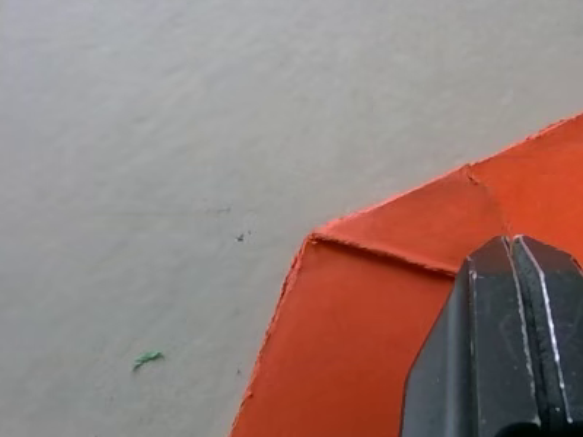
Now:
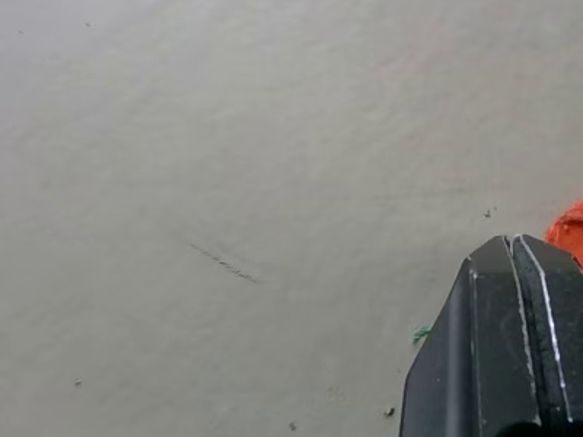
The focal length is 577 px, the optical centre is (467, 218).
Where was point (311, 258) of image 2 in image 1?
[41, 273]
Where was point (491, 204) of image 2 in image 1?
[247, 227]
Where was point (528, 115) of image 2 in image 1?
[304, 139]
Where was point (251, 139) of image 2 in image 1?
[1, 142]
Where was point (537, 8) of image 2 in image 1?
[336, 31]
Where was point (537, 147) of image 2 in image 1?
[306, 172]
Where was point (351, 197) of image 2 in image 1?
[100, 211]
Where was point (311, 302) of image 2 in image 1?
[30, 320]
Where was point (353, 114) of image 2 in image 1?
[121, 124]
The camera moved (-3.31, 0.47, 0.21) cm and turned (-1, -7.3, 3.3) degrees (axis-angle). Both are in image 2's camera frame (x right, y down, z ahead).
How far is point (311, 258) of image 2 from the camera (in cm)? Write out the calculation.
In image 1: (41, 273)
Lens distortion: too large to triangulate
Depth by eye ~ 11.0 cm
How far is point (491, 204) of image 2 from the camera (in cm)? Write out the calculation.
In image 1: (247, 227)
Lens distortion: small
With the camera's turn undone = (247, 227) rotated by (1, 7.3, -3.3) degrees = (328, 227)
Disparity in x = 328 - 491 = -163 px
Pixels from centre = 328 - 467 = -139 px
Depth = (focal length * move right - pixels from centre * move ahead) / disparity = (577 * (-3.31) - (-139) * 0.21) / (-163) = (-1909.87 - (-29.19)) / (-163) = -1880.68 / (-163) = 11.5 cm
